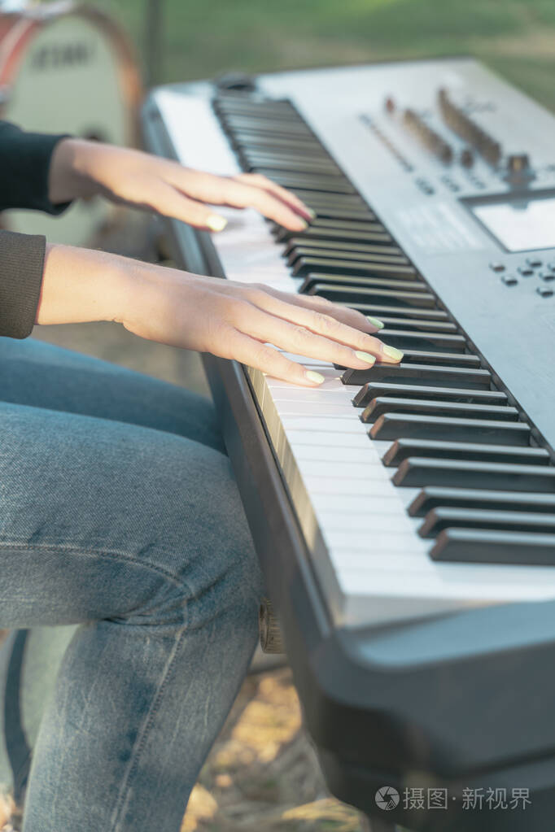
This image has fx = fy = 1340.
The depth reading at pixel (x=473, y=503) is 67.2 centimetres.
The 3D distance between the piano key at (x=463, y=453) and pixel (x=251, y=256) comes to 29.0 centimetres.
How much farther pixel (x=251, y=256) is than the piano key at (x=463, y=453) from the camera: 23.1 centimetres.
